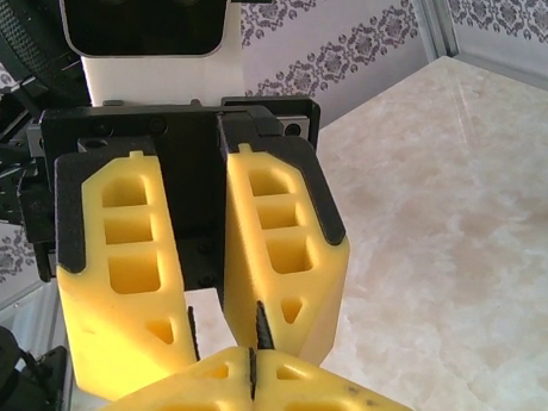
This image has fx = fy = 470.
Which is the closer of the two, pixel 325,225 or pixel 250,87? pixel 325,225
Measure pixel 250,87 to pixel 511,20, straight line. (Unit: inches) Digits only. 15.3
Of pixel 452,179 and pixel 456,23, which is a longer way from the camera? pixel 456,23
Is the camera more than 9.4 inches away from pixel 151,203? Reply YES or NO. NO
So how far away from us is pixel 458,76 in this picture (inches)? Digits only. 28.2
